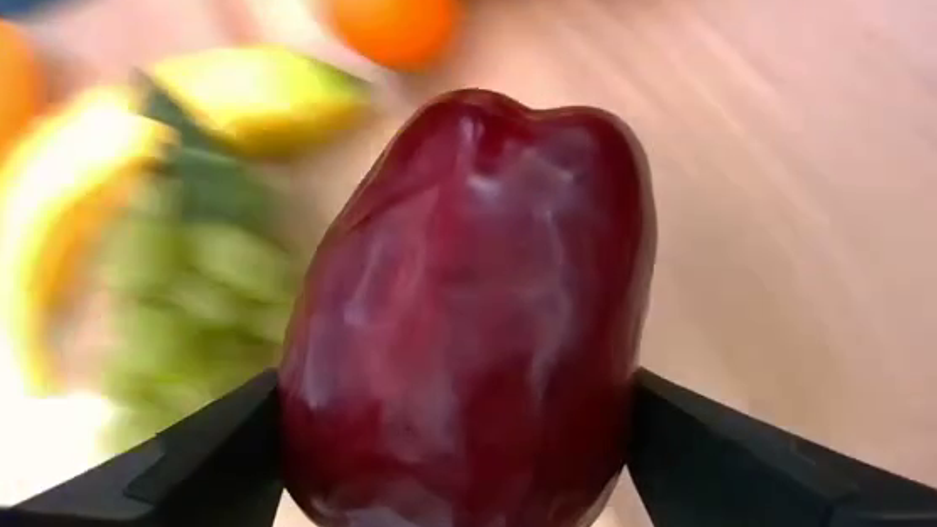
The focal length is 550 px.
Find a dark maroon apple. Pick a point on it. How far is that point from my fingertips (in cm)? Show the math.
Where the fingertips would meet: pixel (452, 398), depth ≈ 11.0 cm
Dark maroon apple: pixel (462, 337), depth ≈ 7.4 cm
Forward = object depth - fingertip depth = 7.4 - 11.0 = -3.6 cm
Right of the fingertips ≈ -0.2 cm
Down from the fingertips ≈ -1.4 cm
Total distance = √(forward² + right² + down²) = √((-3.6)² + (-0.2)² + (-1.4)²) = 3.9 cm
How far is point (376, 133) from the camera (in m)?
0.191
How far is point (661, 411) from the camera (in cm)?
8.8
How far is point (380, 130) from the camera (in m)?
0.191
